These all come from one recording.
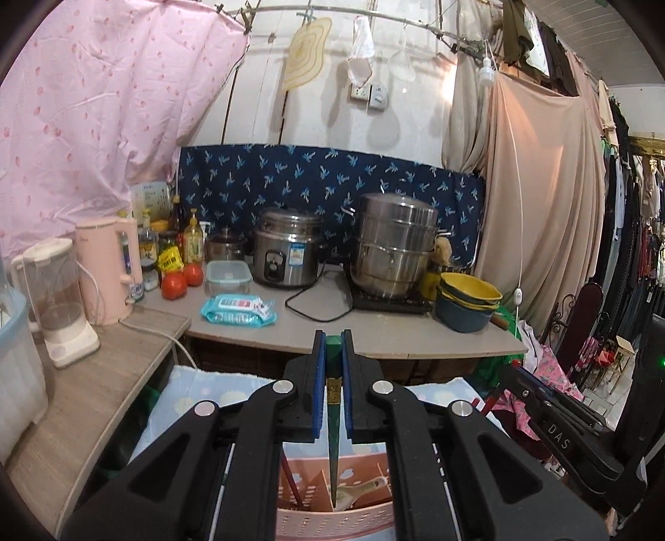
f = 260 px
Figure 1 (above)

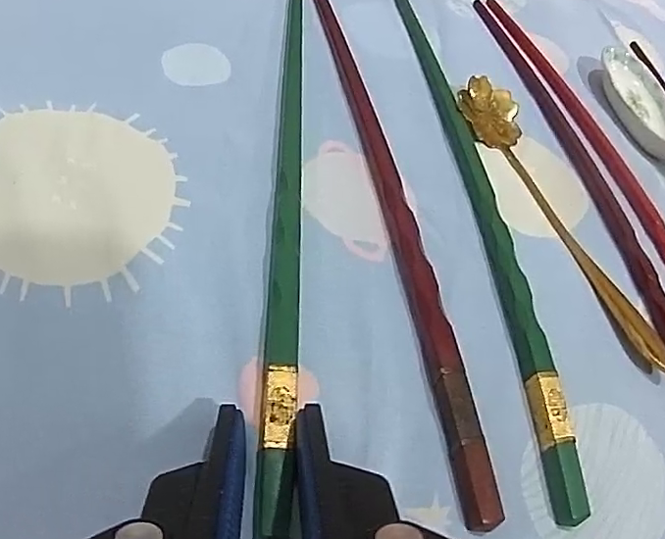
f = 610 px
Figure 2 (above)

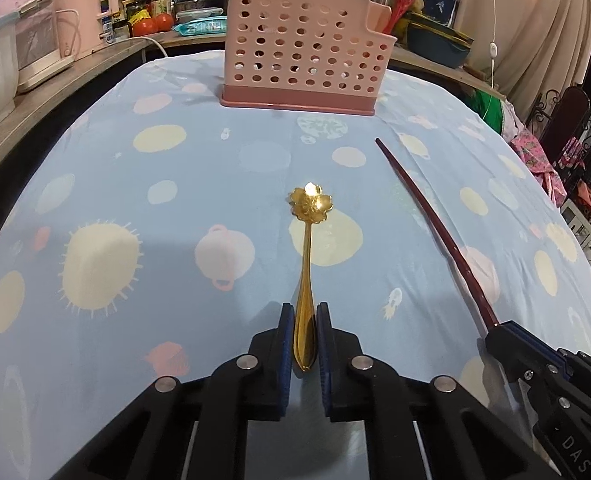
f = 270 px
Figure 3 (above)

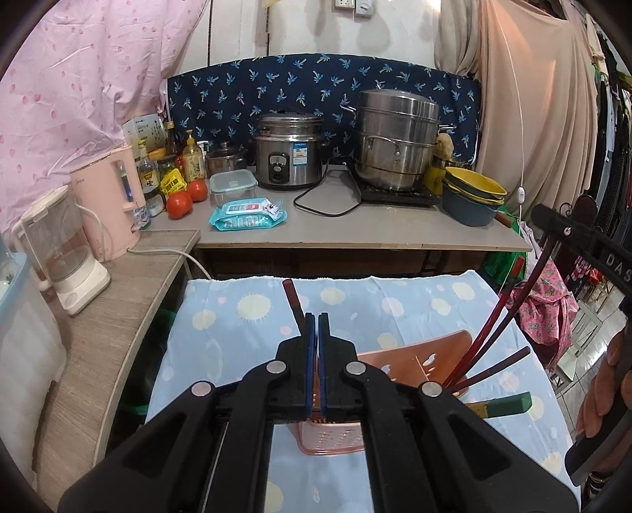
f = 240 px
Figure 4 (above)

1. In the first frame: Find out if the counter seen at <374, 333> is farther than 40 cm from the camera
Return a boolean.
True
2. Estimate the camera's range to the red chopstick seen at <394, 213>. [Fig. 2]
Around 17.2 cm.
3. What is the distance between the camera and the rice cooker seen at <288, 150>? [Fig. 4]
Depth: 71.9 cm.
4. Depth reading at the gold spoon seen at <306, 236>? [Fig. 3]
Roughly 16.3 cm.
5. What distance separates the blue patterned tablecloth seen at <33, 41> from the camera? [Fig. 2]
It's 18.3 cm away.
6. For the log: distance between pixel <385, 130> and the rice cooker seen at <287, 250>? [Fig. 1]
Straight line: 77.0 cm.
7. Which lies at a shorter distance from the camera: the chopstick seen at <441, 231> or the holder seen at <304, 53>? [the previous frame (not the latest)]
The chopstick is the nearer one.
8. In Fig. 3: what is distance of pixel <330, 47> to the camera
Pixel <330, 47> sits about 22.1 cm away.
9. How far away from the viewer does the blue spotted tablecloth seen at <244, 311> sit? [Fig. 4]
Maybe 40.5 cm.
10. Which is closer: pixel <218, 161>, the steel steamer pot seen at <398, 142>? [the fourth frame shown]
Should be the steel steamer pot seen at <398, 142>.
